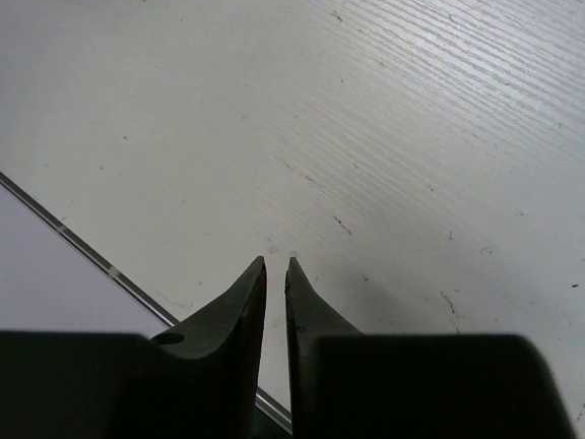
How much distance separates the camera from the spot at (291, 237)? about 0.270 m
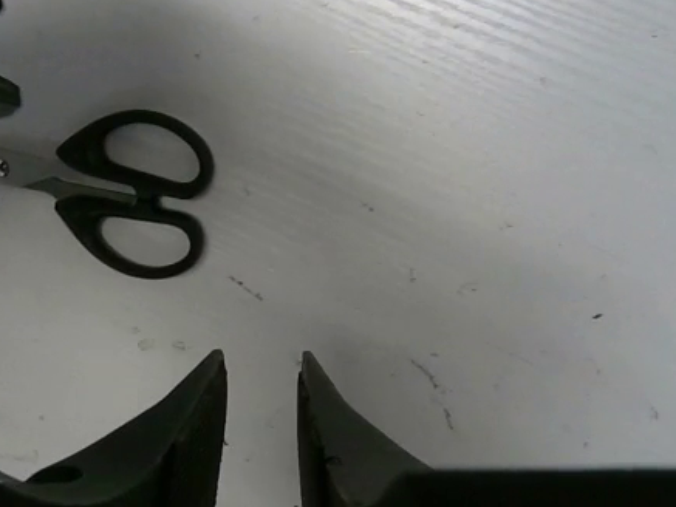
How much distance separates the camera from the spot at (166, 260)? about 0.241 m
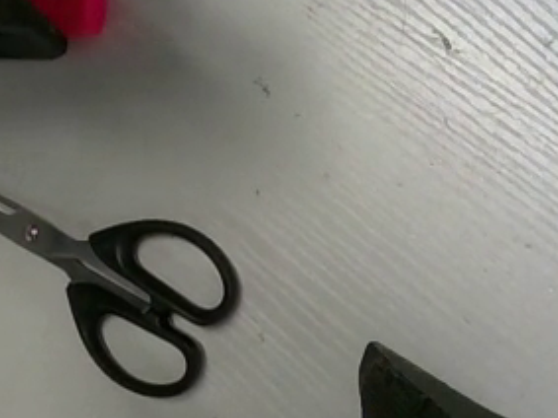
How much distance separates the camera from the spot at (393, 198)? about 0.267 m
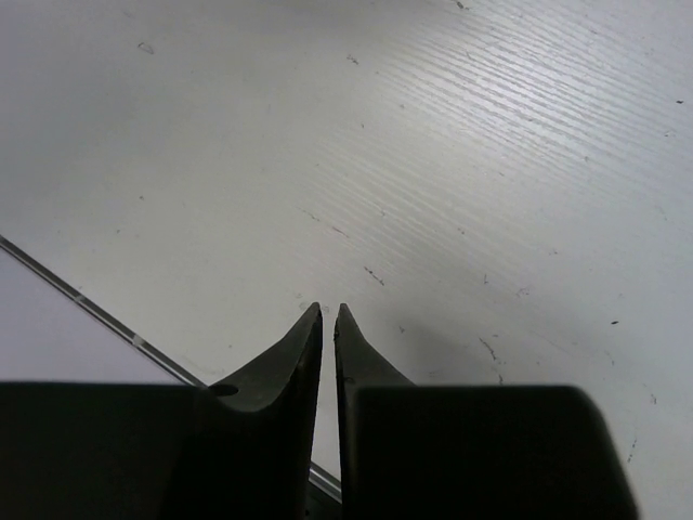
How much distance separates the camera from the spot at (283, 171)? about 0.267 m
